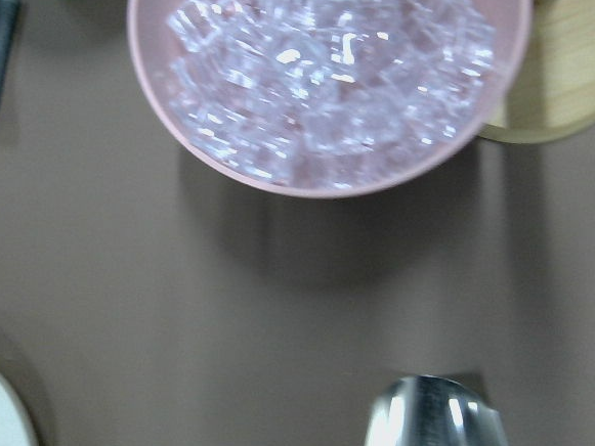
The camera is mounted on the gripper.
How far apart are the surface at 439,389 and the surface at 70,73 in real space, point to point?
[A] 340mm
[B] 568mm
[A]
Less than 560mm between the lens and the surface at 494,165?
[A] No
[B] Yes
[B]
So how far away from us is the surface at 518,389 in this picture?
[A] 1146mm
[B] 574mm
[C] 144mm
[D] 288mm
[D]
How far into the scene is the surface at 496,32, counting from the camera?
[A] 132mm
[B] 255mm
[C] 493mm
[B]
